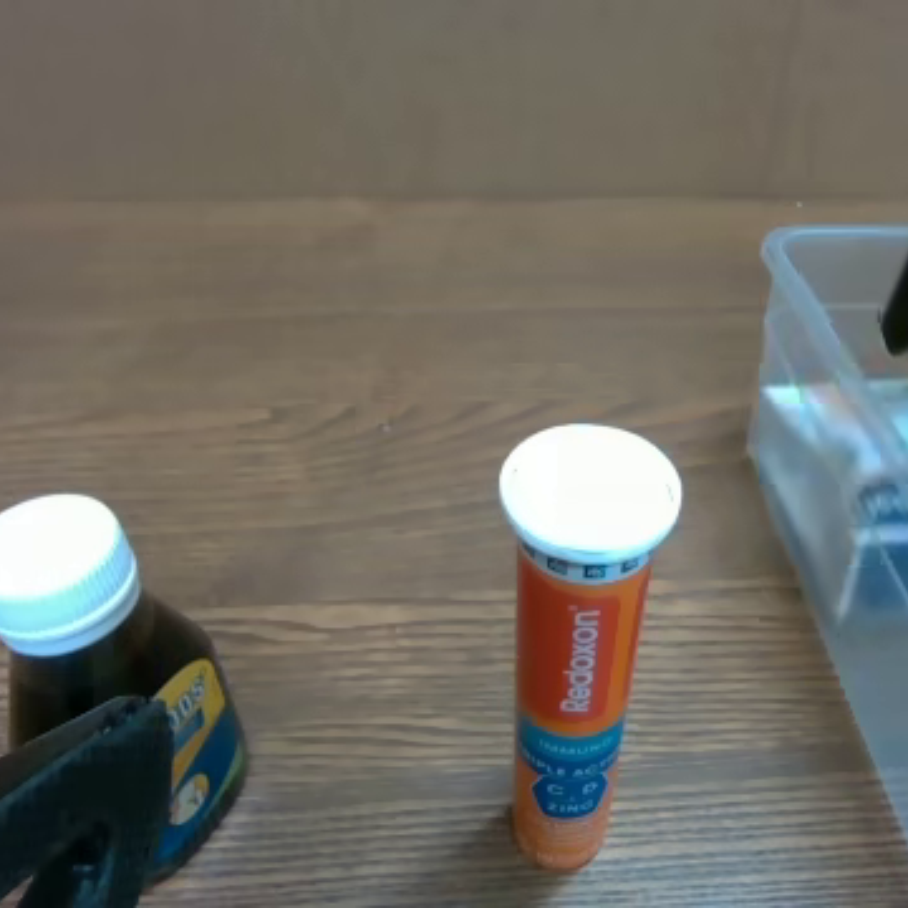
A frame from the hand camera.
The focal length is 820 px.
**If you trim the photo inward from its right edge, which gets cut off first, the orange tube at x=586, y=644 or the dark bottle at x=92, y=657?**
the orange tube

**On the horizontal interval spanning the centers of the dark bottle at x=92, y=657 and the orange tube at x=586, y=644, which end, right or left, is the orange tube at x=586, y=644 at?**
right

